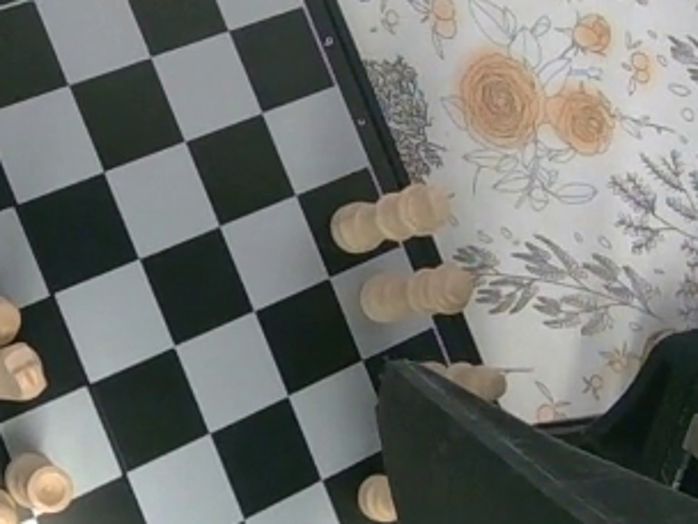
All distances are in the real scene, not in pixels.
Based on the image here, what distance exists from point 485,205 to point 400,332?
0.074 m

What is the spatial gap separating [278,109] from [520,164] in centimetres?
11.6

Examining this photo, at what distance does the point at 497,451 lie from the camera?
113mm

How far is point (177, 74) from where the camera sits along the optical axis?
0.339m

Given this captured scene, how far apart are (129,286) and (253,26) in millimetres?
105

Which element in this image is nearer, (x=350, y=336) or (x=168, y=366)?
(x=168, y=366)

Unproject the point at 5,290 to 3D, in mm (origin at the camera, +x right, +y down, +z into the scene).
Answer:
(-109, 9, 302)

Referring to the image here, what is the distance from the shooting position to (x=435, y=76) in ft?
1.346

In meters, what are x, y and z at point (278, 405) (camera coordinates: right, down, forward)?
(-0.025, 0.049, 0.344)

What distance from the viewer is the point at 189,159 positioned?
13.31 inches

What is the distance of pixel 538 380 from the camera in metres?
0.418

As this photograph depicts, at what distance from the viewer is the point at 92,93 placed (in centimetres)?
32.4

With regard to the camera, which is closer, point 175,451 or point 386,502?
point 175,451

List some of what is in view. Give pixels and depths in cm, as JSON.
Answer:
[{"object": "board", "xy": [150, 109], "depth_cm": 33.3}]

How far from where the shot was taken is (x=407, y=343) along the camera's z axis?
1.218 feet

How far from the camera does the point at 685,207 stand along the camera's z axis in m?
0.463

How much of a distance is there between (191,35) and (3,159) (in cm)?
8.2

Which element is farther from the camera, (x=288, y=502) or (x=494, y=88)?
(x=494, y=88)
